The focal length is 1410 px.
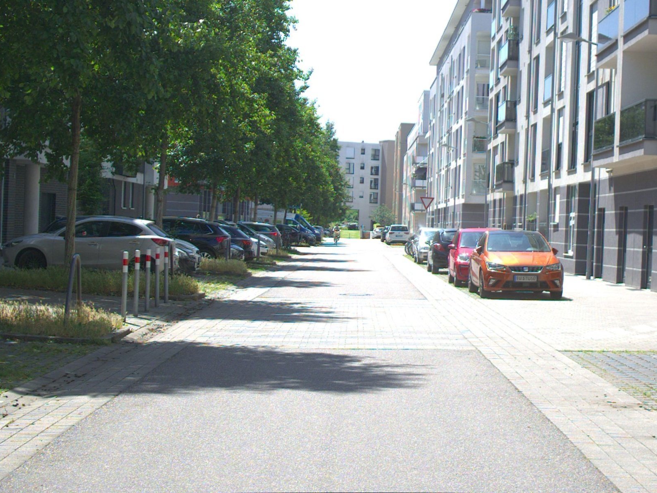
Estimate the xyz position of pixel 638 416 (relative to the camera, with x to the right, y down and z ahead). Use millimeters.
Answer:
(2511, 1370, 11368)

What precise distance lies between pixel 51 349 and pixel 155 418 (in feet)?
18.7

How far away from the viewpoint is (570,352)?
17197 mm

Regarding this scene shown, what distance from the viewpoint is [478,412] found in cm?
1137

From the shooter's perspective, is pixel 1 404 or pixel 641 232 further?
pixel 641 232

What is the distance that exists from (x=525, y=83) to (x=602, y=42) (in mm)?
23039

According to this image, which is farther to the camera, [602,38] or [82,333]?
[602,38]

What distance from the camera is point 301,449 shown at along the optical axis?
9.57m

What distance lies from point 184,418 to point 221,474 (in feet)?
7.68

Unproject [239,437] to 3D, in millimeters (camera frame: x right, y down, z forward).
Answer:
(-631, 1350, 10021)

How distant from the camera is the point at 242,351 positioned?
652 inches

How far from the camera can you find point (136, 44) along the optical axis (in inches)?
730

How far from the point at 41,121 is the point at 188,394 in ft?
47.1

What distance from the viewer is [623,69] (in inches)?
1622

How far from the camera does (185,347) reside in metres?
17.2

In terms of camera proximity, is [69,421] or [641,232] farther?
[641,232]

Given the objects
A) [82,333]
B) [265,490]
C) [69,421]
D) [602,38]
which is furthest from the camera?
[602,38]

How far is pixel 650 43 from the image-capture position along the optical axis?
3464cm

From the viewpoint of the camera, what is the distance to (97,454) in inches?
360

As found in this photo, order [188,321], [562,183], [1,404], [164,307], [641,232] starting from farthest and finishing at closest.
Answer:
[562,183] → [641,232] → [164,307] → [188,321] → [1,404]

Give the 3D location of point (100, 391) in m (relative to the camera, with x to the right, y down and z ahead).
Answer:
(-2.04, 1.28, 12.60)

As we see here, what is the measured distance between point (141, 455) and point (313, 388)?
3.96m

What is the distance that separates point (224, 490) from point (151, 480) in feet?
1.67
